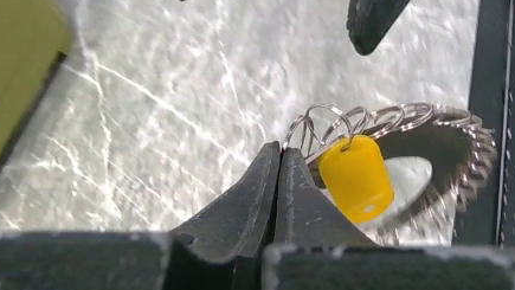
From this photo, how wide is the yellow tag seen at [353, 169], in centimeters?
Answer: 2.1 centimeters
